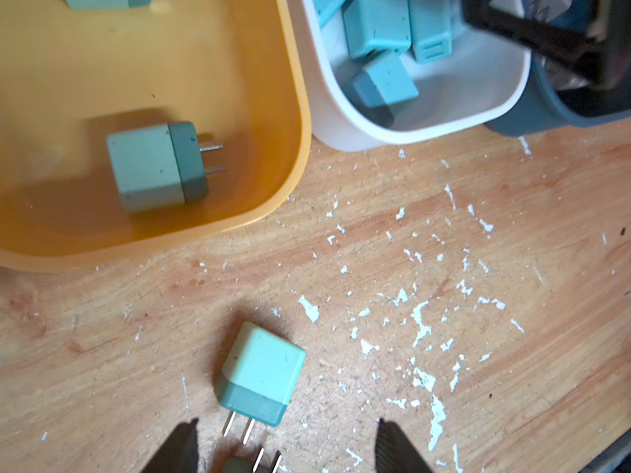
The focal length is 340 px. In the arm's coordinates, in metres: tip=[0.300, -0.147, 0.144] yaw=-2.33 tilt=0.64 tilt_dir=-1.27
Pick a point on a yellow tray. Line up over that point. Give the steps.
Yellow tray: pixel (291, 106)
Going straight down, the gripper lands at: (213, 345)
Gap right in the image: about 0.029 m
Gap up in the image: about 0.122 m
Image right, in the arm's axes = (cos(yaw), sin(yaw)) = (cos(-2.33), sin(-2.33)) = (-0.688, -0.725)
Image up, in the arm's axes = (-sin(yaw), cos(yaw)) = (0.725, -0.688)
Move = gap right * image right + gap up * image up = 0.029 * (-0.688, -0.725) + 0.122 * (0.725, -0.688) = (0.068, -0.105) m
Target = tip + move = (0.300, -0.147) + (0.068, -0.105) = (0.368, -0.252) m
Distance to move = sqrt(0.068^2 + (-0.105)^2) = 0.125 m
Lined up before moving (within 0.02 m)? 0.125 >= 0.02, so no
